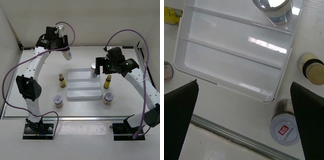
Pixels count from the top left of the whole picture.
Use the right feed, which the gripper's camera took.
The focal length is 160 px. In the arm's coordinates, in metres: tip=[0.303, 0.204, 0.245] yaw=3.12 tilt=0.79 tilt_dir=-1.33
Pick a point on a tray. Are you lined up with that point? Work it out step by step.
Tray: pixel (234, 51)
Spot straight below the gripper: (272, 62)
Error right in the image ≈ -0.096 m
Error up in the image ≈ 0.025 m
Image right, in the arm's axes = (cos(yaw), sin(yaw)) = (cos(3.12), sin(3.12)) = (-1.000, 0.022)
Image up, in the arm's axes = (-sin(yaw), cos(yaw)) = (-0.022, -1.000)
Move = error right · image right + error up · image up = -0.096 · (-1.000, 0.022) + 0.025 · (-0.022, -1.000) = (0.095, -0.027) m
Target = tip + move = (0.303, 0.204) + (0.095, -0.027) = (0.398, 0.177) m
Length of the move = √(0.095² + (-0.027)²) = 0.099 m
Lined up (within 0.02 m)? 0.099 ≥ 0.02, so no
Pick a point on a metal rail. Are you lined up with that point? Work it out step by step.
Metal rail: pixel (242, 140)
Spot straight below the gripper: (272, 62)
Error right in the image ≈ -0.079 m
Error up in the image ≈ -0.222 m
Image right, in the arm's axes = (cos(yaw), sin(yaw)) = (cos(3.12), sin(3.12)) = (-1.000, 0.022)
Image up, in the arm's axes = (-sin(yaw), cos(yaw)) = (-0.022, -1.000)
Move = error right · image right + error up · image up = -0.079 · (-1.000, 0.022) + (-0.222) · (-0.022, -1.000) = (0.084, 0.220) m
Target = tip + move = (0.303, 0.204) + (0.084, 0.220) = (0.387, 0.424) m
Length of the move = √(0.084² + 0.220²) = 0.235 m
Lined up (within 0.02 m)? 0.235 ≥ 0.02, so no
